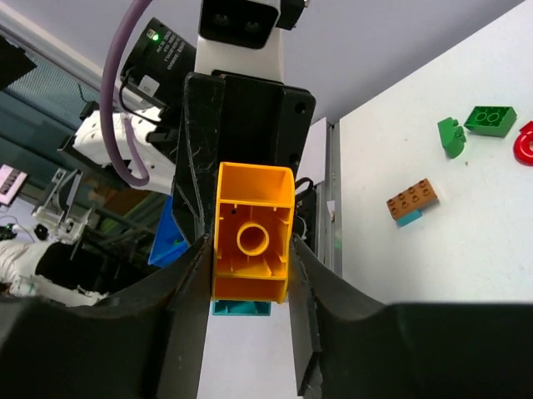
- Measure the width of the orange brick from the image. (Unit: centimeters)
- approximately 3.2 centimetres
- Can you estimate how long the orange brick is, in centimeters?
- approximately 6.3 centimetres
